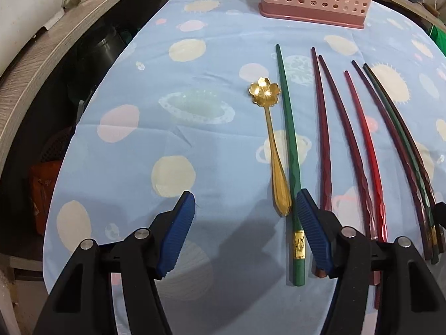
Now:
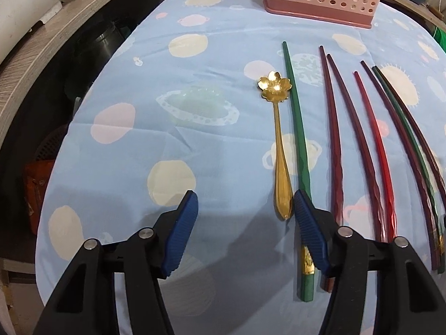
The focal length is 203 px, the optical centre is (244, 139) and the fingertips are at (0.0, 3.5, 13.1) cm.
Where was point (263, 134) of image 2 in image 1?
[257, 131]
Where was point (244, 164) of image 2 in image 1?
[239, 159]
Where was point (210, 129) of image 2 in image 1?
[208, 127]
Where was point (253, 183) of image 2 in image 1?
[249, 176]
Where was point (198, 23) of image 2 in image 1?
[196, 28]
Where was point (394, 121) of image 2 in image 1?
[383, 117]
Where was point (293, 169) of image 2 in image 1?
[285, 163]
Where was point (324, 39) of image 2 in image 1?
[316, 40]
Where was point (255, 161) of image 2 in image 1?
[250, 156]
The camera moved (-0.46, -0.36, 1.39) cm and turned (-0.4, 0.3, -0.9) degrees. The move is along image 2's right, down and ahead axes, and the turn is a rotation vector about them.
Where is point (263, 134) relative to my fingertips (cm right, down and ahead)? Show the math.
In image 1: (257, 131)
Lens distortion: small
Without the rotation = (257, 131) rotated by (0.4, -0.3, 0.9) degrees = (256, 130)
Disparity in x = 256 − 263 = -7 px, too small to triangulate
Depth by eye ≈ 15.1 cm
Right of the camera = (x − centre x) × depth ÷ focal length = (263 − 244) × 15.1 ÷ 203 = 1.4 cm
Down from the camera = (y − centre y) × depth ÷ focal length = (134 − 139) × 15.1 ÷ 203 = -0.4 cm
Offset = (right, down, depth) − fingertips = (1.4, -0.4, 15.1) − (0.0, 3.5, 13.1) = (1.4, -3.9, 2.0) cm
Is that point where the fingertips would close? no
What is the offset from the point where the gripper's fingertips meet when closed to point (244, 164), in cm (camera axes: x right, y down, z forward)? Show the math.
In image 1: (239, 159)
Lens distortion: small
Without the rotation = (239, 159) rotated by (0.4, -0.3, 0.9) degrees = (238, 157)
Disparity in y = 157 − 164 = -7 px, too small to triangulate
Depth by eye ≈ 13.8 cm
Right of the camera = (x − centre x) × depth ÷ focal length = (244 − 244) × 13.8 ÷ 203 = 0.0 cm
Down from the camera = (y − centre y) × depth ÷ focal length = (164 − 139) × 13.8 ÷ 203 = 1.7 cm
Offset = (right, down, depth) − fingertips = (0.0, 1.7, 13.8) − (0.0, 3.5, 13.1) = (0.0, -1.8, 0.7) cm
Is that point where the fingertips would close? maybe
